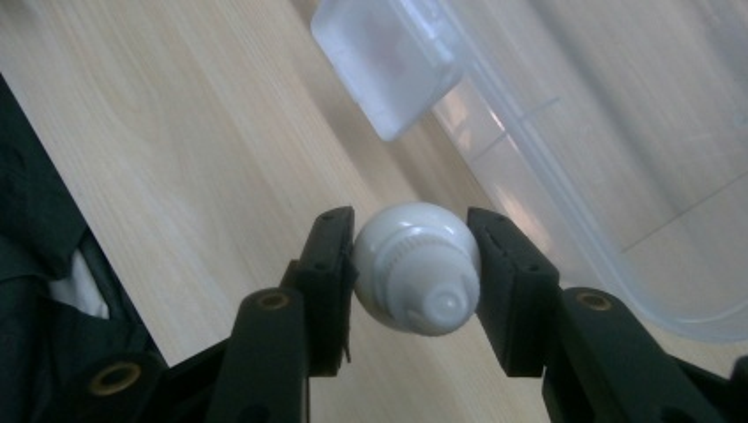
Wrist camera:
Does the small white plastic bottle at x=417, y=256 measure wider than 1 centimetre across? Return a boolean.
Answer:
True
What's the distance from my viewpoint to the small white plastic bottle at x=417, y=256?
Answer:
Depth: 7.7 centimetres.
